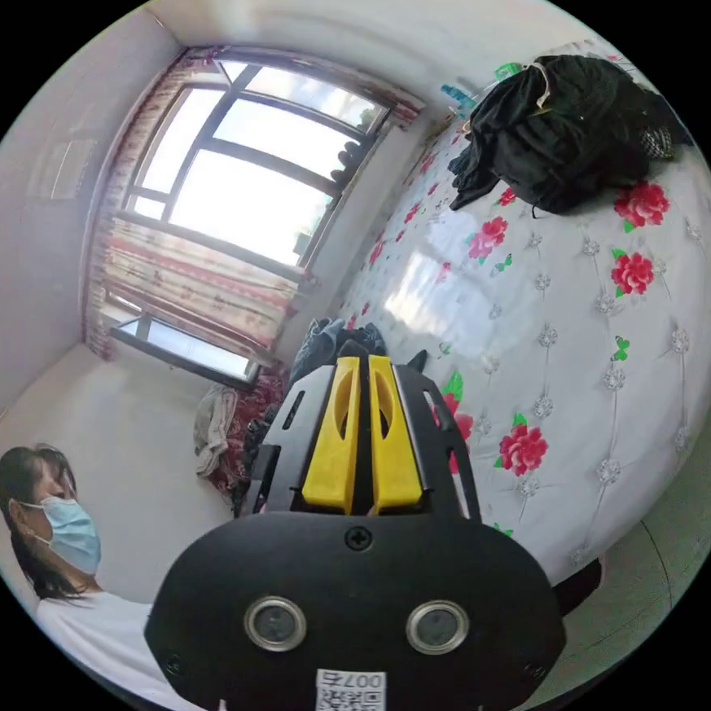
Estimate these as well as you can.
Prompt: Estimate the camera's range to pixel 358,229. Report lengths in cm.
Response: 198.5 cm.

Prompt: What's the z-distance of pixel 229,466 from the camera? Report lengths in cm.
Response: 149.5 cm.

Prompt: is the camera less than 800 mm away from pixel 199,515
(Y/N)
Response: N.

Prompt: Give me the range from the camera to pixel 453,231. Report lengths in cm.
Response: 81.8 cm.

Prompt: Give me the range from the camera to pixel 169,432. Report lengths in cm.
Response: 171.9 cm.

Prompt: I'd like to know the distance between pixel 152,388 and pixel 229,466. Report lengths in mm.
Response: 1510 mm.

